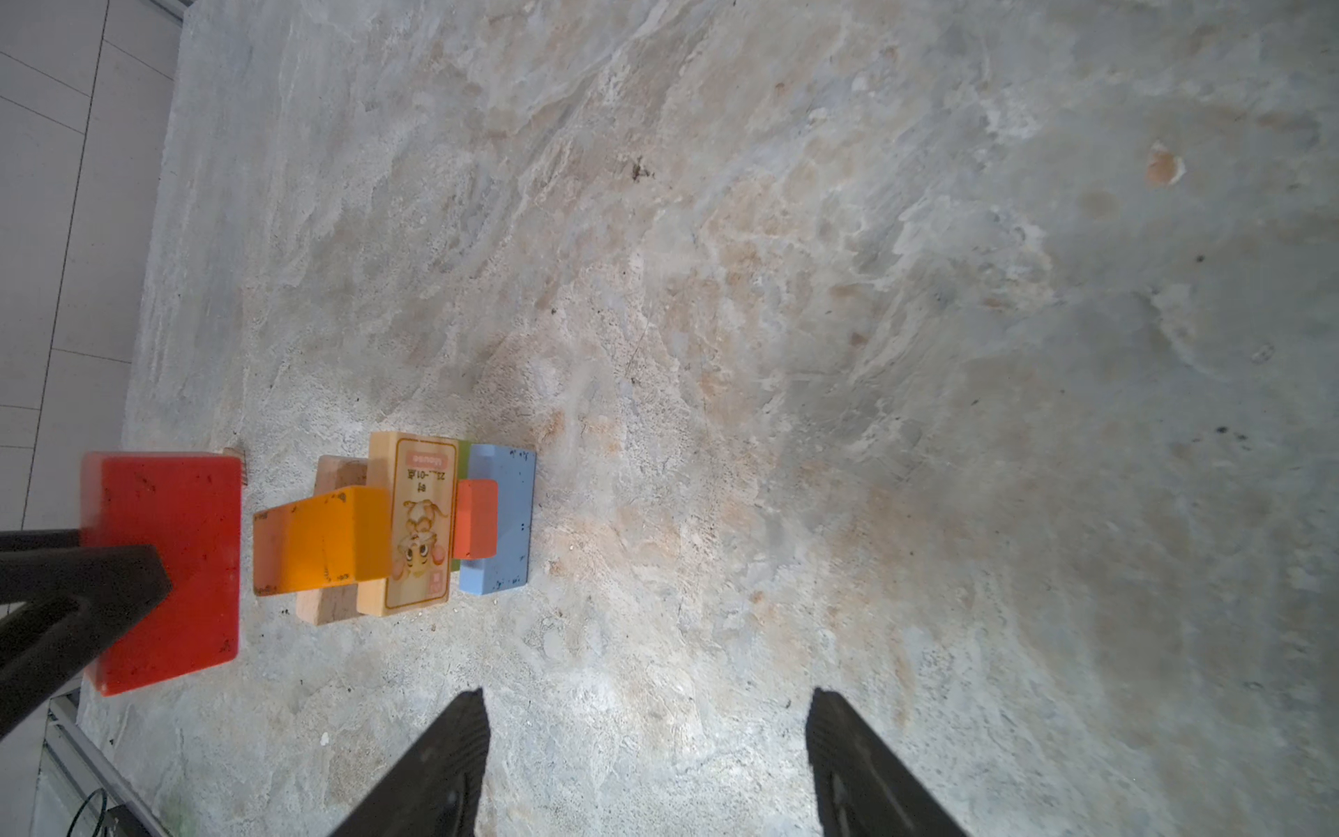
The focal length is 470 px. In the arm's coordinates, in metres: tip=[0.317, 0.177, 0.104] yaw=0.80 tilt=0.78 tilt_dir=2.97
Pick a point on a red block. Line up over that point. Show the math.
Red block: pixel (164, 501)
Going straight down, the gripper lands at: (758, 632)
Error right in the image: about -0.132 m
Error up in the image: about 0.043 m
Image right, in the arm's axes = (cos(yaw), sin(yaw)) = (cos(0.80), sin(0.80)) = (0.697, 0.717)
Image up, in the arm's axes = (-sin(yaw), cos(yaw)) = (-0.717, 0.697)
Move = error right * image right + error up * image up = -0.132 * (0.697, 0.717) + 0.043 * (-0.717, 0.697) = (-0.123, -0.065) m
Target = tip + move = (0.317, 0.177) + (-0.123, -0.065) = (0.194, 0.112) m
Length of the move = sqrt((-0.123)^2 + (-0.065)^2) = 0.139 m
Lined up to begin with (within 0.02 m)? 0.139 >= 0.02, so no
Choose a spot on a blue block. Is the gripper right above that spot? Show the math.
Blue block: pixel (499, 463)
Going straight down, the gripper lands at: (758, 632)
Error right in the image: about -0.104 m
Error up in the image: about 0.062 m
Image right, in the arm's axes = (cos(yaw), sin(yaw)) = (cos(0.80), sin(0.80)) = (0.697, 0.717)
Image up, in the arm's axes = (-sin(yaw), cos(yaw)) = (-0.717, 0.697)
Move = error right * image right + error up * image up = -0.104 * (0.697, 0.717) + 0.062 * (-0.717, 0.697) = (-0.117, -0.031) m
Target = tip + move = (0.317, 0.177) + (-0.117, -0.031) = (0.200, 0.146) m
Length of the move = sqrt((-0.117)^2 + (-0.031)^2) = 0.121 m
Lined up (within 0.02 m)? 0.121 >= 0.02, so no
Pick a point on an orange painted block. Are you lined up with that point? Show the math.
Orange painted block: pixel (323, 538)
Going straight down, the gripper lands at: (758, 632)
Error right in the image: about -0.117 m
Error up in the image: about 0.033 m
Image right, in the arm's axes = (cos(yaw), sin(yaw)) = (cos(0.80), sin(0.80)) = (0.697, 0.717)
Image up, in the arm's axes = (-sin(yaw), cos(yaw)) = (-0.717, 0.697)
Move = error right * image right + error up * image up = -0.117 * (0.697, 0.717) + 0.033 * (-0.717, 0.697) = (-0.105, -0.061) m
Target = tip + move = (0.317, 0.177) + (-0.105, -0.061) = (0.212, 0.116) m
Length of the move = sqrt((-0.105)^2 + (-0.061)^2) = 0.121 m
Lined up (within 0.02 m)? 0.121 >= 0.02, so no
